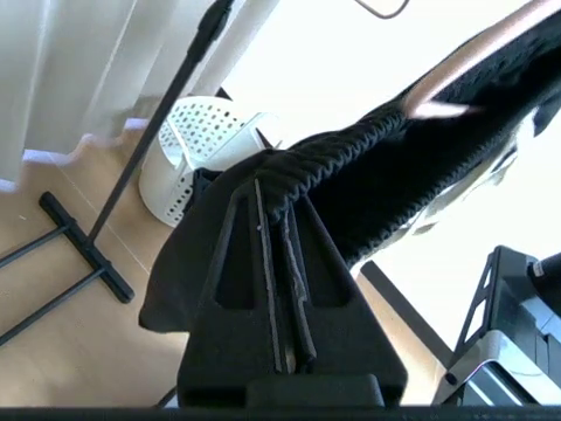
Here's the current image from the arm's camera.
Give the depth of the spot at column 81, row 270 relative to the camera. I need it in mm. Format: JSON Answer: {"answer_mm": 1030}
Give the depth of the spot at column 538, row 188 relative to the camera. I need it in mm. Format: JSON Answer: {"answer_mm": 1276}
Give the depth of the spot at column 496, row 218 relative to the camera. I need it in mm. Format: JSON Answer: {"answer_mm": 1368}
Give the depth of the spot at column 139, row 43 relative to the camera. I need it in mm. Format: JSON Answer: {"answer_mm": 928}
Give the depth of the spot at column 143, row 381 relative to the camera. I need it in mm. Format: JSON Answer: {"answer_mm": 981}
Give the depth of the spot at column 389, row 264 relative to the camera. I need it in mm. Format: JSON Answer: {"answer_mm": 1636}
